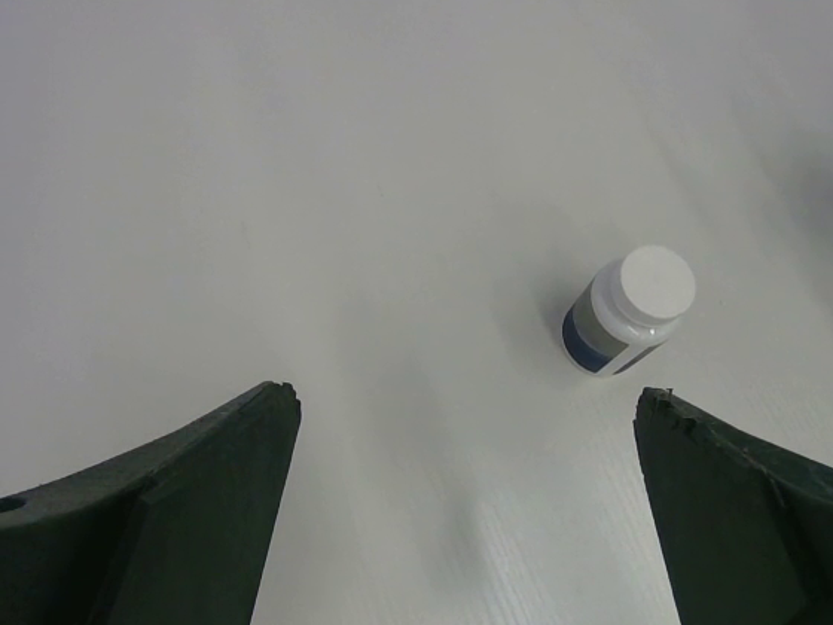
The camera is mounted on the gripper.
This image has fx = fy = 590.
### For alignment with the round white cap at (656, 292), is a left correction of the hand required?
no

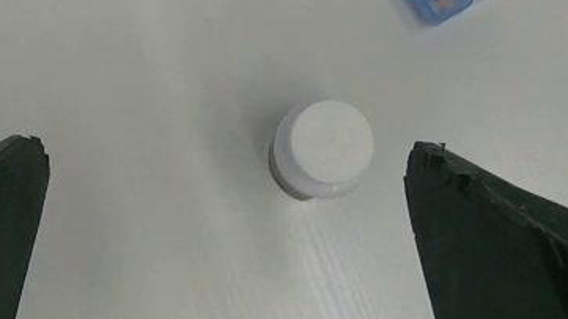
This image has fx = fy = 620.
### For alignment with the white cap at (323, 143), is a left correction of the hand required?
no

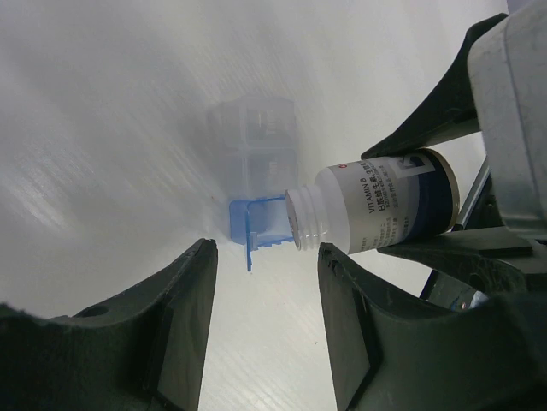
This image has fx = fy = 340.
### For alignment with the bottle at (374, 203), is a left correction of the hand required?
no

